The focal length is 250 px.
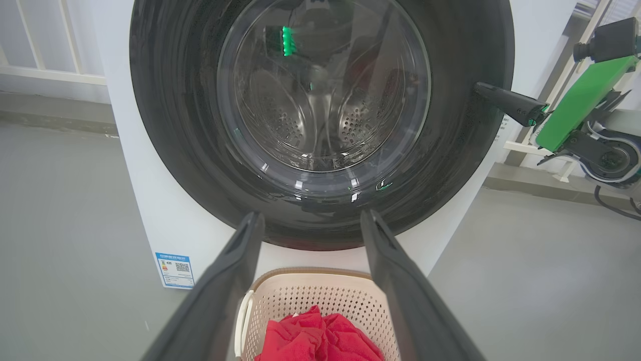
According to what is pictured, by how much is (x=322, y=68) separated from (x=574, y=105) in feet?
0.906

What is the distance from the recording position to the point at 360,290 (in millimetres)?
507

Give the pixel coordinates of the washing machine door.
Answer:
(320, 115)

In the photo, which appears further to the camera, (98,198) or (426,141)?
(98,198)

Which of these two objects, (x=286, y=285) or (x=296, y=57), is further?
(x=286, y=285)

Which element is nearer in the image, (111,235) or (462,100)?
(462,100)

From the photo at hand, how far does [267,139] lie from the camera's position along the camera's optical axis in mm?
395

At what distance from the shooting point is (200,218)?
1.423 ft

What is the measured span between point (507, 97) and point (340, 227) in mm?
287

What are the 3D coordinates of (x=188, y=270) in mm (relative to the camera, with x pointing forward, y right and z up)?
(503, -278, -199)

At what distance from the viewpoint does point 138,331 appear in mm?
462

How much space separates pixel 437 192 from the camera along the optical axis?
373 millimetres

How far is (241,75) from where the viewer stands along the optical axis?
1.112 ft

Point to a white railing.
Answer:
(51, 73)

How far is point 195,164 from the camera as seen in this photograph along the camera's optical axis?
34.5 cm

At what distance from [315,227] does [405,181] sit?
6.55 inches

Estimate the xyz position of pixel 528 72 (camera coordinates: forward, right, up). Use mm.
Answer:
(323, 288, 144)

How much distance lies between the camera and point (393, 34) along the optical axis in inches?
11.80

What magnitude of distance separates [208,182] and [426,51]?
348 millimetres
